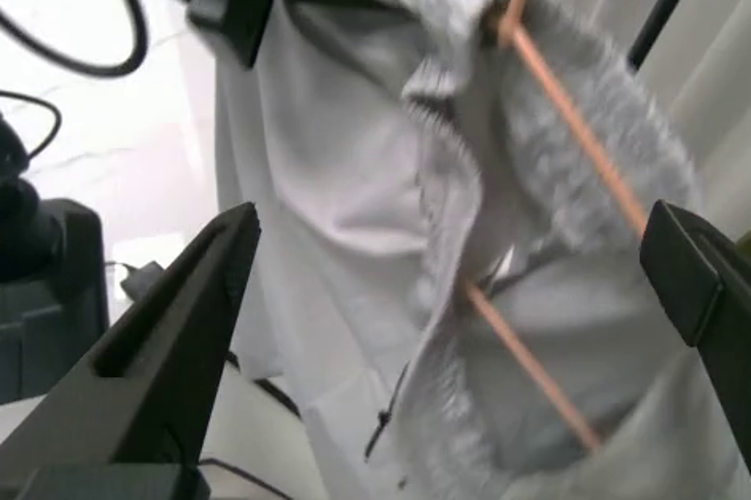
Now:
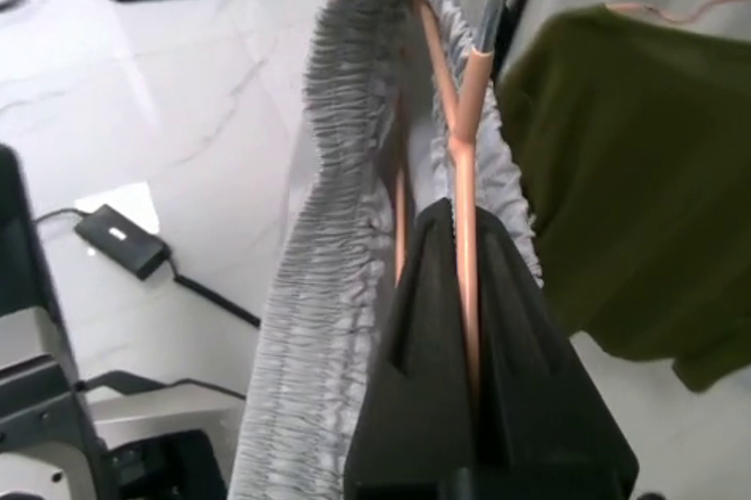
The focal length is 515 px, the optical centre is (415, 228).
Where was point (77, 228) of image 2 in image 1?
[123, 283]
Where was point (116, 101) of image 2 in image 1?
[179, 162]
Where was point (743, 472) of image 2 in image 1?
out of view
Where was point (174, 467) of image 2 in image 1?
out of view
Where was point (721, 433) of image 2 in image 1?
out of view
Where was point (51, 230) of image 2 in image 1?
hidden
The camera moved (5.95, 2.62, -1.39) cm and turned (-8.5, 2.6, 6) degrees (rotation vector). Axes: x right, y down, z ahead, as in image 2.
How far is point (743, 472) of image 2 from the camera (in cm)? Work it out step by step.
Match in image 1: out of view, so can't triangulate
Depth by eye: about 113.3 cm
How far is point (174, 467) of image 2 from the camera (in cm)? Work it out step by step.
Match in image 1: out of view, so can't triangulate
Depth by eye: about 81.1 cm
